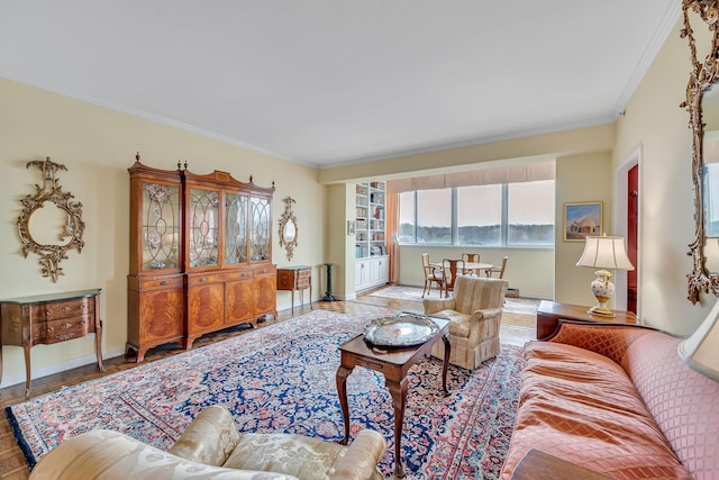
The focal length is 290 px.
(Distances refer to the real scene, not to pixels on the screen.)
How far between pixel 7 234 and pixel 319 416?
10.5ft

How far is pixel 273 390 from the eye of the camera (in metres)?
2.53

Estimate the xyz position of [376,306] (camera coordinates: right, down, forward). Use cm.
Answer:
(33, 126, 559)

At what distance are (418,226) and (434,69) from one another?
5.75 m

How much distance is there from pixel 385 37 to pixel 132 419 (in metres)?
3.31

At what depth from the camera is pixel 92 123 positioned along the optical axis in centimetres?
310

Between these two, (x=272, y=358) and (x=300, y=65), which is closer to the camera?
(x=300, y=65)

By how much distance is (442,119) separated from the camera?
11.8 feet

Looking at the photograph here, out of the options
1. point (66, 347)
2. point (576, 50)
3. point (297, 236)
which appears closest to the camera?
point (576, 50)

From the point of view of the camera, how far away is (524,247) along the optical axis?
6598 mm

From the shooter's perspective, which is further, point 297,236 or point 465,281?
point 297,236

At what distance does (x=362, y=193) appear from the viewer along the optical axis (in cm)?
729

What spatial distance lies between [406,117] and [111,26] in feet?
8.94

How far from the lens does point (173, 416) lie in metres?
2.17

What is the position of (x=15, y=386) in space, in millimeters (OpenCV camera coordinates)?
(-3084, 1308, 2639)

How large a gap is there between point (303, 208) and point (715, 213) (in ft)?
16.8

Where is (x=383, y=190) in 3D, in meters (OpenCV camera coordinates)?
(0.66, -1.36, 8.09)

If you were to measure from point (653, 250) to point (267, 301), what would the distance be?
14.4 feet

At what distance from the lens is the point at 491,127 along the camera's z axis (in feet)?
12.5

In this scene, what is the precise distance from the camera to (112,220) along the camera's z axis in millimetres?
3254

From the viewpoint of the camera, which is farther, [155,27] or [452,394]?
[452,394]

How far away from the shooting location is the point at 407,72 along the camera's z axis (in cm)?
258

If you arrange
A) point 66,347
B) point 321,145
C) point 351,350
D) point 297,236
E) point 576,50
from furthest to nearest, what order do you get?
point 297,236 → point 321,145 → point 66,347 → point 576,50 → point 351,350
